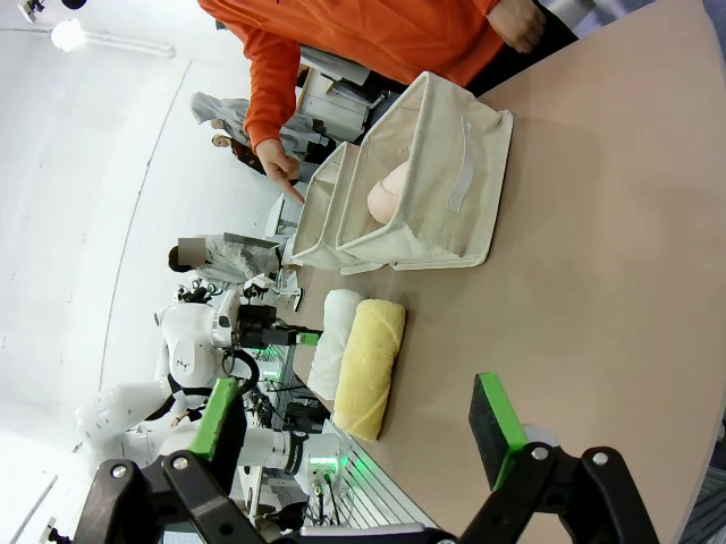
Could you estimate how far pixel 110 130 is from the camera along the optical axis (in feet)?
13.58

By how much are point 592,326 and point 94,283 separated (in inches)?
195.09

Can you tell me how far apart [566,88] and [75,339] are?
199.32 inches

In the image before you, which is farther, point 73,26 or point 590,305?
point 73,26

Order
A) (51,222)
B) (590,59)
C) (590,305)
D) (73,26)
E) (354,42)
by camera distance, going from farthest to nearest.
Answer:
(51,222) → (73,26) → (354,42) → (590,59) → (590,305)

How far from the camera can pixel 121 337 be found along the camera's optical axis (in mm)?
4117

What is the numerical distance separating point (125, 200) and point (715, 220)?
5.09 m

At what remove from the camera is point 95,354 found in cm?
398.1

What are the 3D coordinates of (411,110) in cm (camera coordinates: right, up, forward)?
(7.0, 25.1, 57.6)

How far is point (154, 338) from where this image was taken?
4.26 m

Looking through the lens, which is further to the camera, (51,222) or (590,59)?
(51,222)

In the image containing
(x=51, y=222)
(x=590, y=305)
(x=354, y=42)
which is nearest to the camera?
(x=590, y=305)

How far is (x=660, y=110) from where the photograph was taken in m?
0.28

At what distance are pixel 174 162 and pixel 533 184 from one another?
4887 mm

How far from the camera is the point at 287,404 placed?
7.033 ft

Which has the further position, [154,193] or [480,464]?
[154,193]

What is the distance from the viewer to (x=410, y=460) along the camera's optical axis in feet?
1.73

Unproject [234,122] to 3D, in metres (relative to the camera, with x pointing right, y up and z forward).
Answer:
(-0.857, 1.034, 2.499)

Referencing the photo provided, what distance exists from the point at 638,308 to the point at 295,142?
8.467ft

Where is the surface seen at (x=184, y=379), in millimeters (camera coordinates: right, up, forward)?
(-346, -192, 728)

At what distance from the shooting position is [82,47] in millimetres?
3942

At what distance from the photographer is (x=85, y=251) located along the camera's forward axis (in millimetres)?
4002

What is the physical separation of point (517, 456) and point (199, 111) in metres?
2.86
